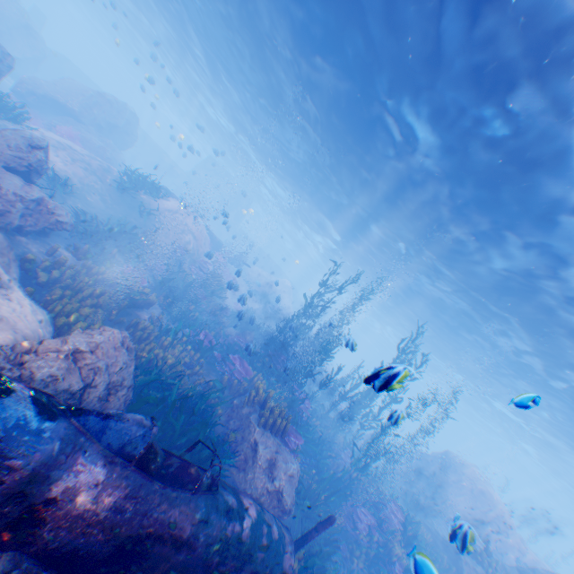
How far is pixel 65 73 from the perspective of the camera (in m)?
34.8

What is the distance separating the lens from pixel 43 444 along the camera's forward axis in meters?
2.53

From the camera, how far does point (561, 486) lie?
1433 inches

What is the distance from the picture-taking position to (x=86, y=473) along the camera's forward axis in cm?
277

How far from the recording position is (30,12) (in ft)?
116

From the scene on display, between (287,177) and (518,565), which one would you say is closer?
(518,565)

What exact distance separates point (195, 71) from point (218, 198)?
18.4 meters

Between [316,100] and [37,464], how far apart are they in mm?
17903

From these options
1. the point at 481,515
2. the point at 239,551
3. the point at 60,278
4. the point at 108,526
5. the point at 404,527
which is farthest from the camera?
the point at 481,515

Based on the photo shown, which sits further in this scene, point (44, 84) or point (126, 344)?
point (44, 84)

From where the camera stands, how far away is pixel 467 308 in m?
20.0

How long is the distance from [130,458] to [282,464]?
18.8ft

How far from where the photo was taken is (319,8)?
35.9 feet

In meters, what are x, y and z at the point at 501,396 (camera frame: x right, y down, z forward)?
(21.30, 10.89, 28.45)

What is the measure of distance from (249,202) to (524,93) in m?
41.2

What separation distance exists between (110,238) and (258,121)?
17.4m

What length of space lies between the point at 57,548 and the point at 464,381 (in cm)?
4151

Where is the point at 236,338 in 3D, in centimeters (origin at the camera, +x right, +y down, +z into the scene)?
(-236, 240, 1338)

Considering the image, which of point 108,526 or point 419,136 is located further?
point 419,136

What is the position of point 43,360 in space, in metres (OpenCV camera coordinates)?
(-3.33, 1.01, 3.93)

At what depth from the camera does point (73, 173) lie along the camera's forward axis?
520 inches

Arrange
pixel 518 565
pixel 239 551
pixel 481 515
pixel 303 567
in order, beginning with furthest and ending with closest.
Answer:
pixel 481 515 → pixel 518 565 → pixel 303 567 → pixel 239 551

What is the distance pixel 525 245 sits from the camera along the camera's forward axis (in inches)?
463
